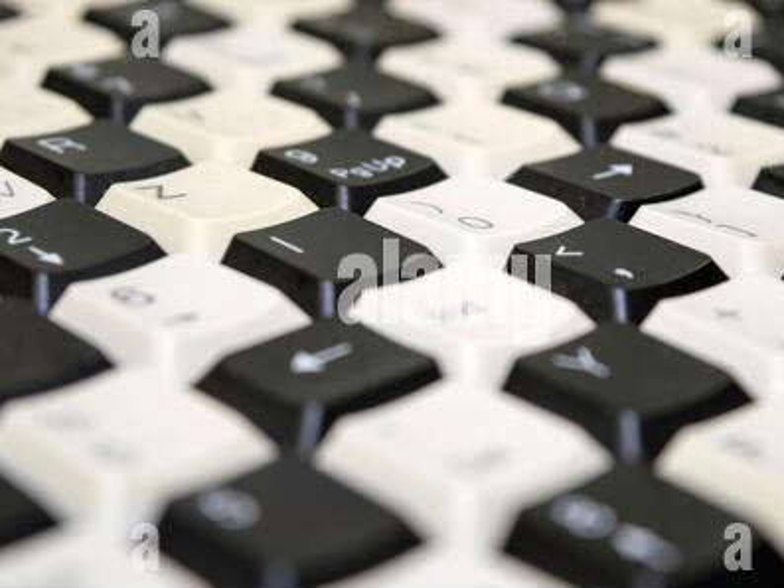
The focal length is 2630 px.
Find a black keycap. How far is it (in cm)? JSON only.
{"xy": [642, 539], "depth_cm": 19.8}
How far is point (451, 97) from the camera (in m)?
0.29
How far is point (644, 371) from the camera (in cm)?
21.9
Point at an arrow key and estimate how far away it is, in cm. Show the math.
Pixel: (316, 379)
Edges: (204, 391), (433, 362)
Span in the image = sqrt((433 - 204)**2 + (391 - 362)**2) = 231 px
Actual span ~ 1.9 cm
Depth = focal length * actual span / span in the image = 2630 * 1.9 / 231 = 21.6 cm
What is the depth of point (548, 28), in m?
0.32
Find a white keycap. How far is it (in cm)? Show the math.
Pixel: (461, 460)
Edges: (318, 456), (607, 464)
Span in the image = sqrt((607 - 318)**2 + (464 - 456)**2) = 289 px
Actual span ~ 2.2 cm
Depth = focal length * actual span / span in the image = 2630 * 2.2 / 289 = 20.0 cm
